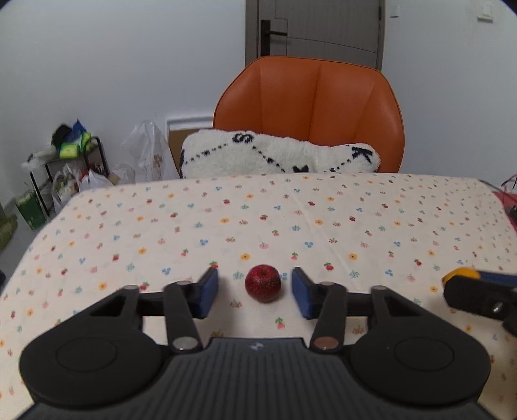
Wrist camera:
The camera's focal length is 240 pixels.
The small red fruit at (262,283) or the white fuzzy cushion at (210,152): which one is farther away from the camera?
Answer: In this photo, of the small red fruit at (262,283) and the white fuzzy cushion at (210,152), the more distant one is the white fuzzy cushion.
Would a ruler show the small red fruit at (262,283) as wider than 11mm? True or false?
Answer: true
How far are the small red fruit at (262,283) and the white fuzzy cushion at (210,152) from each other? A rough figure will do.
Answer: Measured in 3D, the distance from the small red fruit at (262,283) to the white fuzzy cushion at (210,152) is 0.44m.
